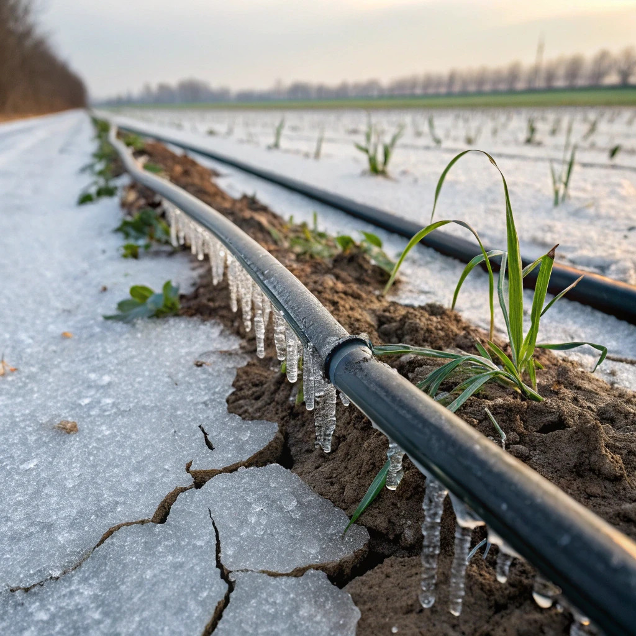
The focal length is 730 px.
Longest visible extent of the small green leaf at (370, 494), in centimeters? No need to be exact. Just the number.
6
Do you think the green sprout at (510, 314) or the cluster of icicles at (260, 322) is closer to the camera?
green sprout
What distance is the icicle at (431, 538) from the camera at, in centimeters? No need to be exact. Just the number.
41
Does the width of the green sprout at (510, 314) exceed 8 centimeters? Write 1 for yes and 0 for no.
1
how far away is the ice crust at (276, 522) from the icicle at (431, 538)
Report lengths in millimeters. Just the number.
137
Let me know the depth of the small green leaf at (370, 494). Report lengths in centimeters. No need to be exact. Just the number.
49
